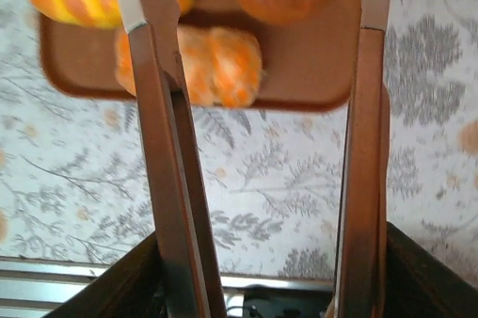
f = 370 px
> If the goal is alignment with the orange-brown roll at pixel (223, 63), is the correct sideways move for the gripper right or left?
Left.
> If the camera-carrying gripper advances 43 centimetres, do the fingertips stop short of the point even with the orange-brown roll at pixel (223, 63)? Write 1 for yes and 0 for no.
0
